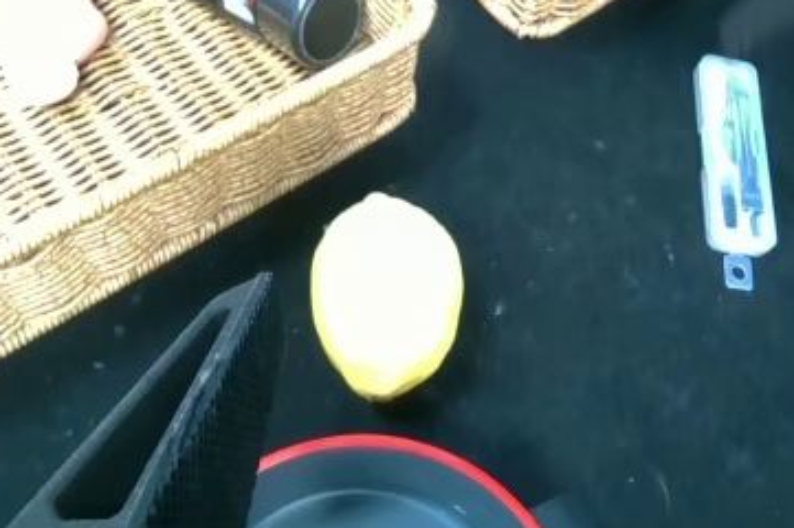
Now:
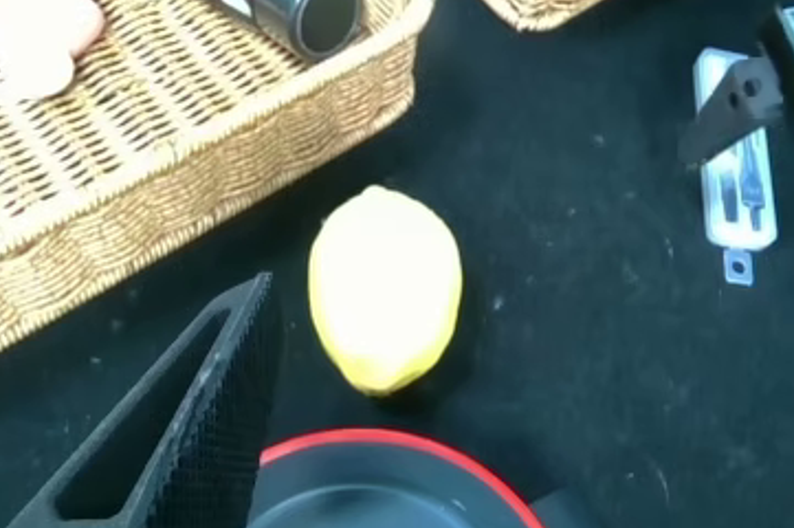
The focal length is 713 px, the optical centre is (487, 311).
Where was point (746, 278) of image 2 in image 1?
[746, 283]
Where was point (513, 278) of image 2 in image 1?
[514, 283]
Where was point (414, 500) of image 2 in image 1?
[415, 505]
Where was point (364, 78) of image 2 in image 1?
[365, 85]
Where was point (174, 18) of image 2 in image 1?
[178, 25]
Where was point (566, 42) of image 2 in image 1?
[567, 49]
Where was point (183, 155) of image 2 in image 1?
[187, 161]
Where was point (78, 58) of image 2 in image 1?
[82, 65]
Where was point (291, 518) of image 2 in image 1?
[292, 523]
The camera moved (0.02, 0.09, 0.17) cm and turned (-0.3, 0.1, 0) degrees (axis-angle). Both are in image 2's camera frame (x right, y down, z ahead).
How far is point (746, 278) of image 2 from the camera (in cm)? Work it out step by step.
Match in image 1: (746, 283)
Lens distortion: small
Corrected for the turn = (746, 283) rotated by (0.3, -0.1, 0) degrees = (745, 279)
Shift in x = 745 − 746 = -1 px, too small to triangulate
Depth ≈ 37.7 cm
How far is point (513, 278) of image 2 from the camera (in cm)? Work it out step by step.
Match in image 1: (514, 283)
Lens distortion: small
Corrected for the turn = (514, 283) rotated by (0.3, -0.1, 0) degrees = (513, 279)
Shift in y = 279 − 278 = 1 px, too small to triangulate
Depth ≈ 35.1 cm
